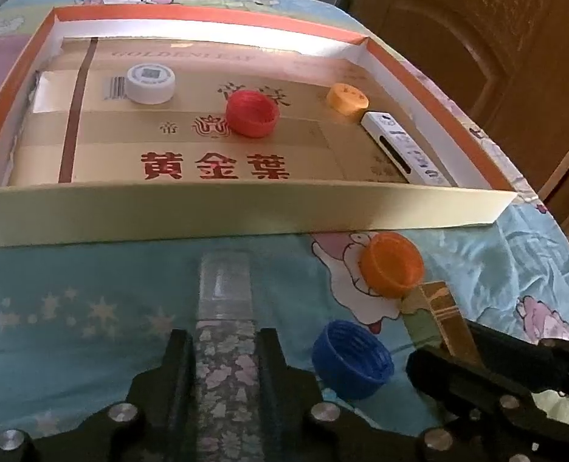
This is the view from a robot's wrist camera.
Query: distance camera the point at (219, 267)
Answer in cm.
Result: 14.1 cm
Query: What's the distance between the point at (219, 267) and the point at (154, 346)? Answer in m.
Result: 0.039 m
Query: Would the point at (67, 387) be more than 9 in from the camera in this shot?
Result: no
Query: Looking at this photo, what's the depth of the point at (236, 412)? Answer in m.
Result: 0.098 m
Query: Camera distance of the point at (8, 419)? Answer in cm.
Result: 8.2 cm
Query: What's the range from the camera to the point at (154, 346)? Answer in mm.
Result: 118 mm
